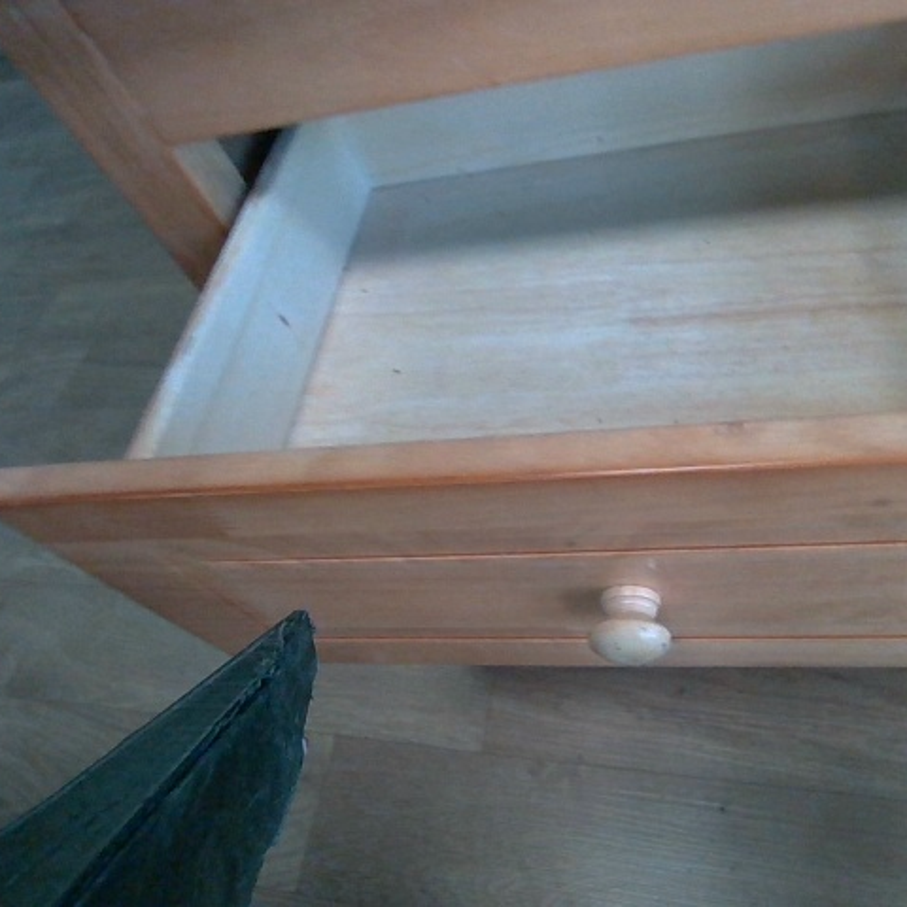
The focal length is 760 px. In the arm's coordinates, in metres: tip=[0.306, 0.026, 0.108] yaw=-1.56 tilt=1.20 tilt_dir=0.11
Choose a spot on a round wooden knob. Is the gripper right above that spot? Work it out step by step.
Round wooden knob: at (628, 641)
Going straight down, the gripper lands at: (702, 865)
Offset right in the picture ≈ -0.011 m
Offset up in the picture ≈ 0.050 m
Picture right, in the arm's axes = (cos(yaw), sin(yaw)) = (cos(-1.56), sin(-1.56)) = (0.011, -1.000)
Picture up, in the arm's axes = (-sin(yaw), cos(yaw)) = (1.000, 0.011)
Move = offset right * picture right + offset up * picture up = -0.011 * (0.011, -1.000) + 0.050 * (1.000, 0.011) = (0.050, 0.012) m
New position = tip + move = (0.306, 0.026) + (0.050, 0.012) = (0.356, 0.038) m
Distance to move = sqrt(0.050^2 + 0.012^2) = 0.051 m
Lined up (within 0.02 m)? 0.051 >= 0.02, so no
